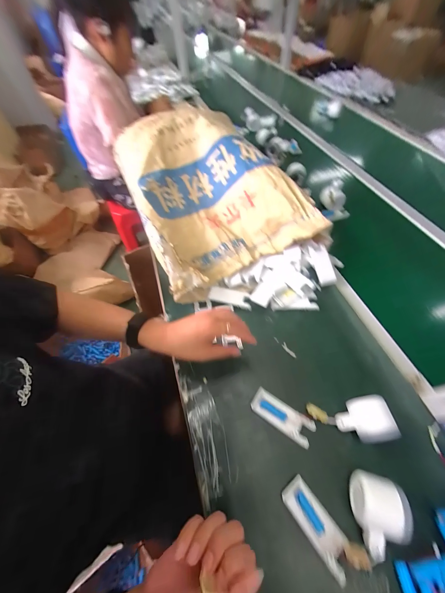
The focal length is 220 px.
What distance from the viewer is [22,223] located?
1.493m

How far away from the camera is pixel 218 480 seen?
1.150 feet

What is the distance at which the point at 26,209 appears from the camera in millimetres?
1572

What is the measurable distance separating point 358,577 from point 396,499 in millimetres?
118

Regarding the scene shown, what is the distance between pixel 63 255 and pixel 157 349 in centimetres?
213.0

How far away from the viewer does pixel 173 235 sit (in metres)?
0.571

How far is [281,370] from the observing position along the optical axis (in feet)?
1.466

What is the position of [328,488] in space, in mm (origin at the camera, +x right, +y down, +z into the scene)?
(161, 290, 334)

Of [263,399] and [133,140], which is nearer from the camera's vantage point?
[263,399]

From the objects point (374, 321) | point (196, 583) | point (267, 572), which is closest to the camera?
point (196, 583)

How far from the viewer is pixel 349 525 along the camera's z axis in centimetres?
31.2

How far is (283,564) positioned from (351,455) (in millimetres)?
175

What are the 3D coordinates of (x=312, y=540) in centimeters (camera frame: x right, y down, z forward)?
(12.3, 33.5, 30.4)

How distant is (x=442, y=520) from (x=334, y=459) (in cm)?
14.0

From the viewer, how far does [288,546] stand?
0.995 feet

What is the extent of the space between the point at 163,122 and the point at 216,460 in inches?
35.47

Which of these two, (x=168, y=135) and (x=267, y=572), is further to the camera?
(x=168, y=135)

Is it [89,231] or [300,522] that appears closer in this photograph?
[300,522]

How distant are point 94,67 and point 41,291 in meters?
0.999

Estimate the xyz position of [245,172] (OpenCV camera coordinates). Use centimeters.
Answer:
(5.9, -32.4, 57.5)

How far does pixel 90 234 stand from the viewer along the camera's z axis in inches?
77.84

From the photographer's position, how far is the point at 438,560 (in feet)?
0.919

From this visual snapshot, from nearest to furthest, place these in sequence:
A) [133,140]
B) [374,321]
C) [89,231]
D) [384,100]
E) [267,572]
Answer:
[267,572], [374,321], [133,140], [384,100], [89,231]
